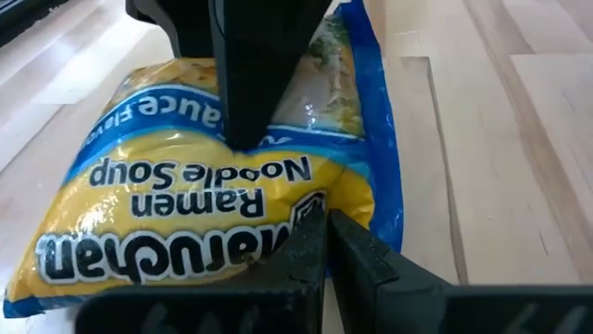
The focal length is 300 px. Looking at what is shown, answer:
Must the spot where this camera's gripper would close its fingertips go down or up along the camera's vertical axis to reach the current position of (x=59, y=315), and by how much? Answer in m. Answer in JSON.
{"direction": "down", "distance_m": 0.034}

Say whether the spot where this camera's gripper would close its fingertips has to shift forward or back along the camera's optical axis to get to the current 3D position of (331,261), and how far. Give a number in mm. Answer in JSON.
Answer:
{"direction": "back", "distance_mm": 18}

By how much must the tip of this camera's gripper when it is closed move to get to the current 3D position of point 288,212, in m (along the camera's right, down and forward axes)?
(-0.013, -0.006, -0.021)

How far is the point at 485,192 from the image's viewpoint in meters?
0.117

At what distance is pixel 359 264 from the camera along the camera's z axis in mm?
67

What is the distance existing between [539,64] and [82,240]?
219 millimetres

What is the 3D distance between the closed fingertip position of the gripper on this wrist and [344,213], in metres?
0.011

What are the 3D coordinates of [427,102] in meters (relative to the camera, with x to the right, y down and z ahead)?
(0.066, -0.034, 0.153)

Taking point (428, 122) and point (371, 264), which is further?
point (428, 122)

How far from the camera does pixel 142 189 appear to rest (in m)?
0.085

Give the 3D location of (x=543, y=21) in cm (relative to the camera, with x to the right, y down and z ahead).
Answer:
(15.2, -9.2, 18.5)

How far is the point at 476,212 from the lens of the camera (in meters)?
0.112

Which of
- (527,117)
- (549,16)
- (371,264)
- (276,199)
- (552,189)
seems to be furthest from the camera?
(549,16)

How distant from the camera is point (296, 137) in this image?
9.8 centimetres

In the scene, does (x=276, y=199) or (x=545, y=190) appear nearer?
(x=276, y=199)

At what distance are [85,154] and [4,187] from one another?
10.5cm

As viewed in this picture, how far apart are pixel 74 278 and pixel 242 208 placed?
5.1 cm

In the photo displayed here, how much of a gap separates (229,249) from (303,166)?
0.032m

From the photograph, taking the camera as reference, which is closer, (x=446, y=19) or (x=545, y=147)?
(x=545, y=147)

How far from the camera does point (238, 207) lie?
8.5 centimetres

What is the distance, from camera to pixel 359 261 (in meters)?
0.068

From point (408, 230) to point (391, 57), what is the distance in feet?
0.377

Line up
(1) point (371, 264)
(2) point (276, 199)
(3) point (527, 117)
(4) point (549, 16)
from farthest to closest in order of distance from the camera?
(4) point (549, 16) > (3) point (527, 117) > (2) point (276, 199) > (1) point (371, 264)

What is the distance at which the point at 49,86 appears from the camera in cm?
21.4

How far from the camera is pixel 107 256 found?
8.1 centimetres

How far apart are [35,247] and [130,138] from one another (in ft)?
0.133

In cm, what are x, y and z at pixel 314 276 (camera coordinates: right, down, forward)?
(0.3, 2.2, 6.1)
